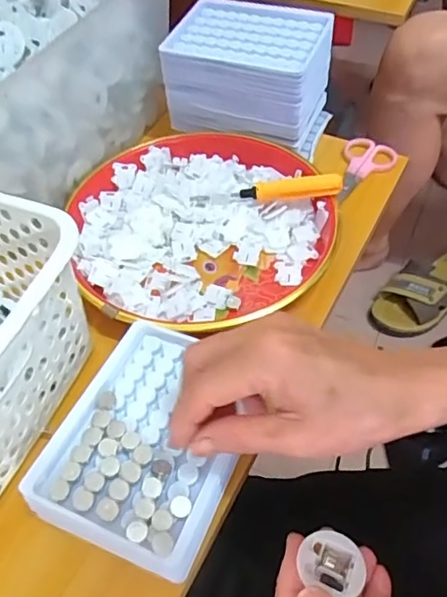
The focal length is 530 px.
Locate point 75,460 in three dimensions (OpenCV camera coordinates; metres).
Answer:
(-0.083, 0.091, 0.292)

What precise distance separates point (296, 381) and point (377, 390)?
1.57 inches

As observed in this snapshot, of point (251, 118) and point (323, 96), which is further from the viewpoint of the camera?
point (323, 96)

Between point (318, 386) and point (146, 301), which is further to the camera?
point (146, 301)

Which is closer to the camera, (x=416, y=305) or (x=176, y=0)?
(x=176, y=0)

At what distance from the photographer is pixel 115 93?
0.473 metres

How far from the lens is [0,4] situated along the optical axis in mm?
497

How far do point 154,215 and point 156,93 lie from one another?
16.1cm

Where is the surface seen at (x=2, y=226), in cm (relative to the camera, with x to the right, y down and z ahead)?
(-13.9, -4.5, 33.7)

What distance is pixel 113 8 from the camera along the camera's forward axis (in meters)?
0.468

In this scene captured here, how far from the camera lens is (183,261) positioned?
42.9 cm

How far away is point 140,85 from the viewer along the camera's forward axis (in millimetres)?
508

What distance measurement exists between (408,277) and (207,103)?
0.613m

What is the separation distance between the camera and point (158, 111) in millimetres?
549

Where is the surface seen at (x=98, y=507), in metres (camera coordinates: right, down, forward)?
(-0.067, 0.111, 0.276)

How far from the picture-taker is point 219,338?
26.4 centimetres

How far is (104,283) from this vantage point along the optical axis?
1.334ft

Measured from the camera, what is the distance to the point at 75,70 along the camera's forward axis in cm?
44.9

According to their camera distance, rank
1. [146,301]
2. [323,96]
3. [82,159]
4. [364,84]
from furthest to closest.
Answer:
[364,84] > [323,96] > [82,159] > [146,301]

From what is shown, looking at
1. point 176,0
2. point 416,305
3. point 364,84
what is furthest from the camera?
point 364,84

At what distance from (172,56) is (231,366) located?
1.081ft

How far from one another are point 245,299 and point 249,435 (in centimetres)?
16.6

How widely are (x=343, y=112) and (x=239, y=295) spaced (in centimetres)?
97.8
